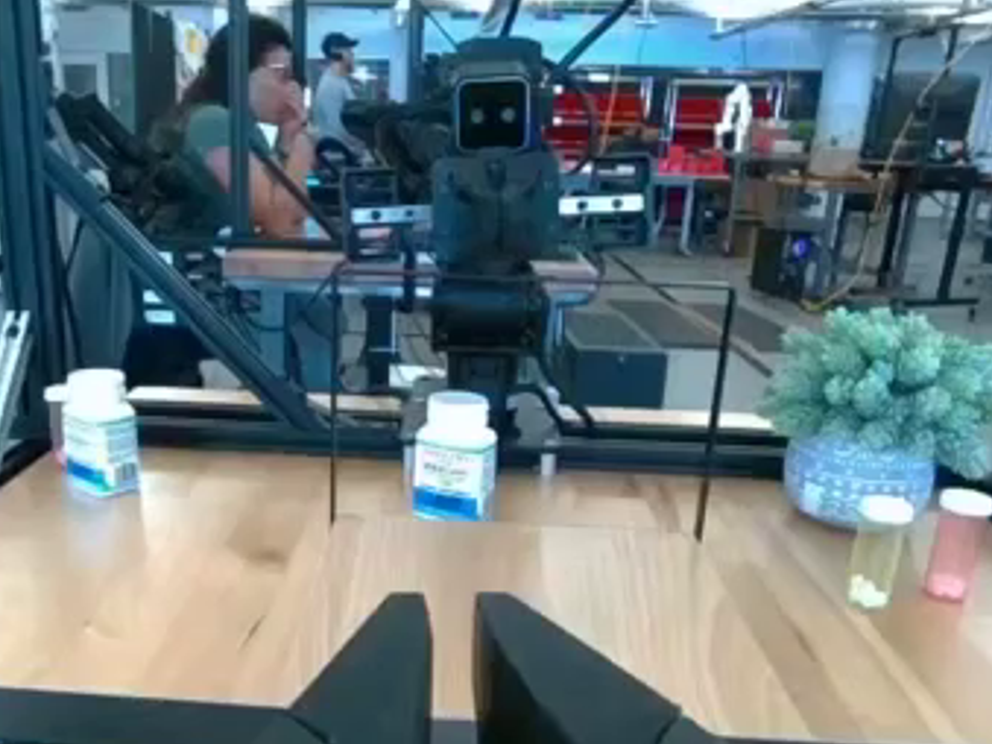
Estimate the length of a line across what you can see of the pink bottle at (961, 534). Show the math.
Actual span ≈ 6.4 cm
Edge pixels: (950, 598), (969, 491)
Apparent span = √((969 - 950)² + (598 - 491)²) = 109 px
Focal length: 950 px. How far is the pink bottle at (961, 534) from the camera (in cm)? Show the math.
Depth = focal length · actual span / apparent span = 950 · 6.4 / 109 = 55.8 cm
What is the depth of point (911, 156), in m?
4.10
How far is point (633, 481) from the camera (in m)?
0.74
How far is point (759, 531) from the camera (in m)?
0.64
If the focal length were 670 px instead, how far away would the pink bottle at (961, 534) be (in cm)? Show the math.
Depth = focal length · actual span / apparent span = 670 · 6.4 / 109 = 39.3 cm
